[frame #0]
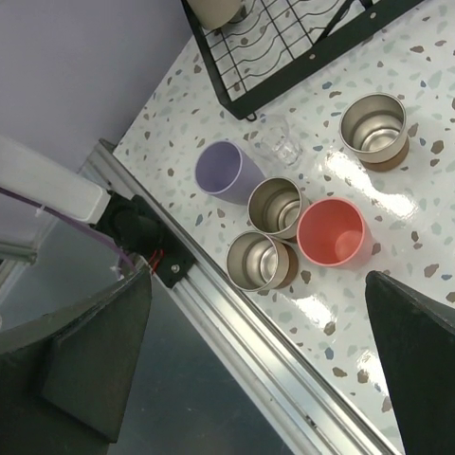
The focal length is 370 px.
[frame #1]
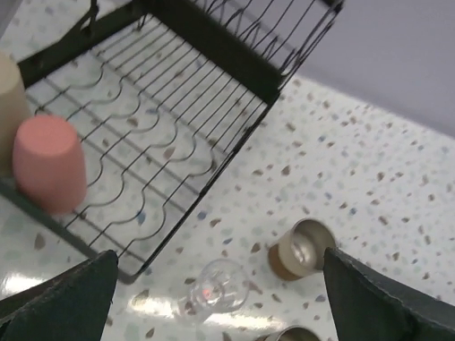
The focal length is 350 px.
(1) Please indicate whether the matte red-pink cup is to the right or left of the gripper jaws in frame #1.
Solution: left
